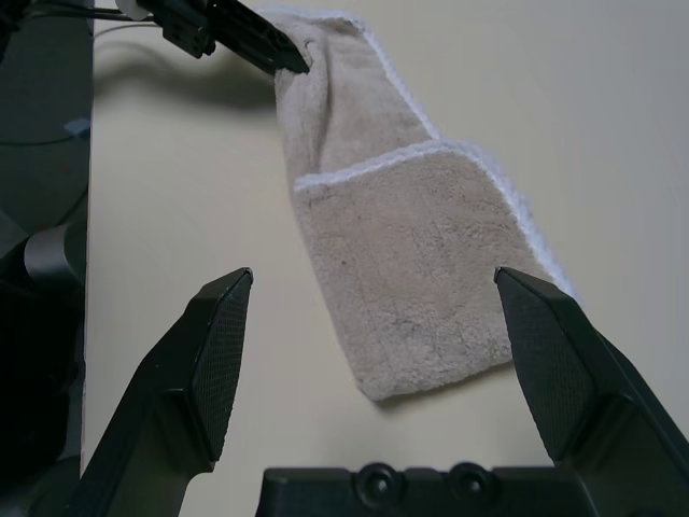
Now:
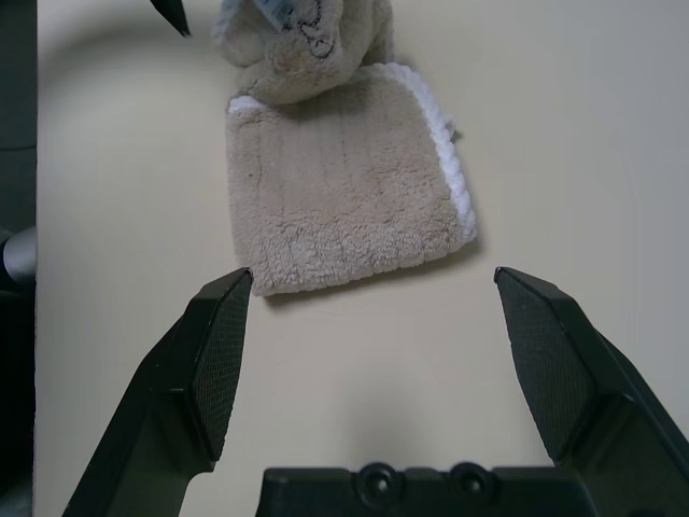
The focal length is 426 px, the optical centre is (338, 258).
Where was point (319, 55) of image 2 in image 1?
moved
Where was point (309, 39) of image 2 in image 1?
moved
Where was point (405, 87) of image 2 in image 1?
moved
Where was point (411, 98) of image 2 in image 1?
moved
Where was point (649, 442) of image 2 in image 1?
on the gripper
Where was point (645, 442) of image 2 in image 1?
on the gripper
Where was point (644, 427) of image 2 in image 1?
on the gripper
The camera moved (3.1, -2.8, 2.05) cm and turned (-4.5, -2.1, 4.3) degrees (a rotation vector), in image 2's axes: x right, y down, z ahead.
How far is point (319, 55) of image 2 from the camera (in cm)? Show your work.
Match in image 1: it moved, so can't triangulate
Depth ≈ 22.9 cm
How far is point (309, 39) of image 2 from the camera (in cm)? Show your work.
Match in image 1: it moved, so can't triangulate
Depth ≈ 22.5 cm
